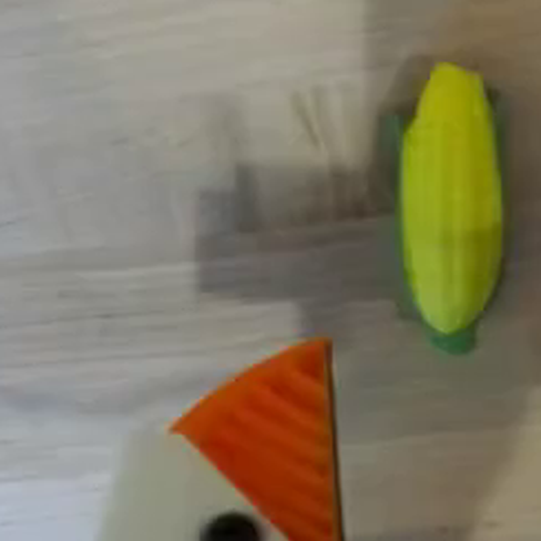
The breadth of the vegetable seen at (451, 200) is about 3.4 centimetres.
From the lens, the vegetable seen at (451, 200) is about 25.2 centimetres away.
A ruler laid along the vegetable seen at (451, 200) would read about 9.3 centimetres.
